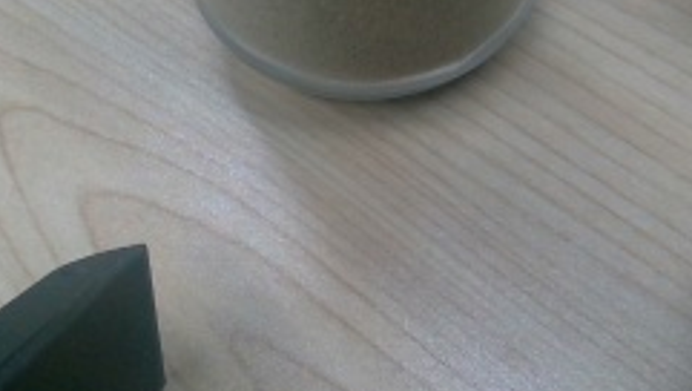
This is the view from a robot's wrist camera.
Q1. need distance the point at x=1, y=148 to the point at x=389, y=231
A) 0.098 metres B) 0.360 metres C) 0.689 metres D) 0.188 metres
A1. A

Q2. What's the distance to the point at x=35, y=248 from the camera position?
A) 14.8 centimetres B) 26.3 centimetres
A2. A

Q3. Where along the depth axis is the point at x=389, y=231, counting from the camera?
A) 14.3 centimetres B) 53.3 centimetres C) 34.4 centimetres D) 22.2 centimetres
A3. A

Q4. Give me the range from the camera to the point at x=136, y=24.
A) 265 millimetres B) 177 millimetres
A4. B

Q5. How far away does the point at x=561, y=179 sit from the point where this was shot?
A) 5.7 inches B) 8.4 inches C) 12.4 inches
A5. A

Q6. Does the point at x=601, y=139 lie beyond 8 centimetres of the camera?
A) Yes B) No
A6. A

